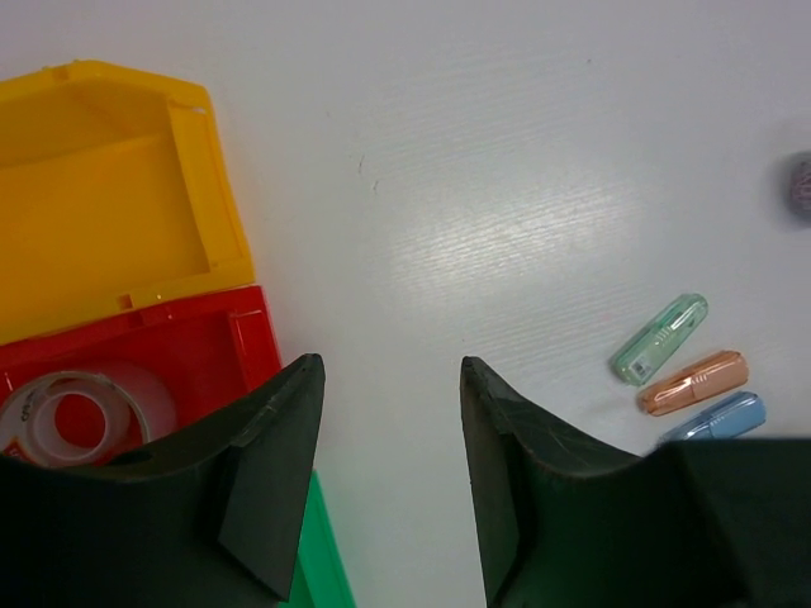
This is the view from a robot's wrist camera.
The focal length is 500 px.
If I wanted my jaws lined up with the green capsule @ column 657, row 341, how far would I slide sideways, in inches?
Right: 7.3 inches.
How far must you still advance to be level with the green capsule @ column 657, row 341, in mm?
125 millimetres.
